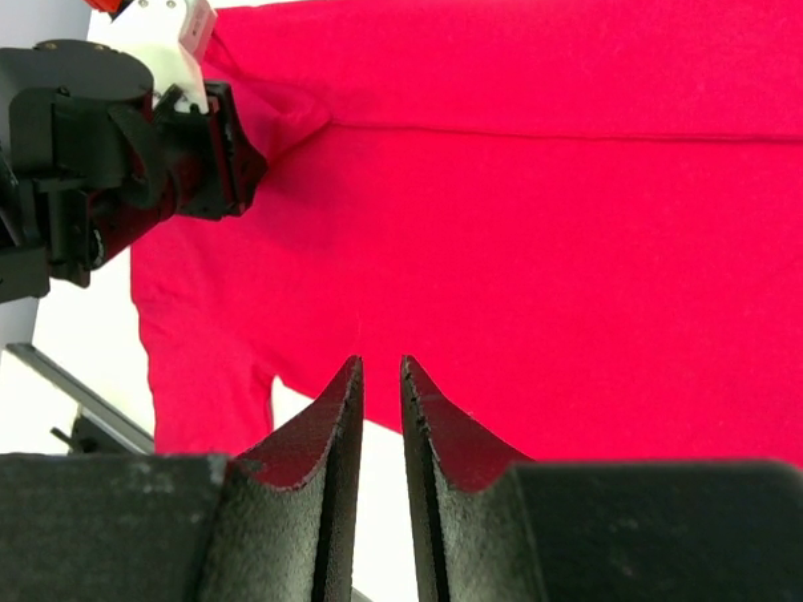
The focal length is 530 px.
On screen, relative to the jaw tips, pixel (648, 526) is lower.
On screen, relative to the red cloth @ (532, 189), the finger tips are lower.
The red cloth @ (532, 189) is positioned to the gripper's right.
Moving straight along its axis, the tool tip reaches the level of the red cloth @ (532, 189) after 21 centimetres.
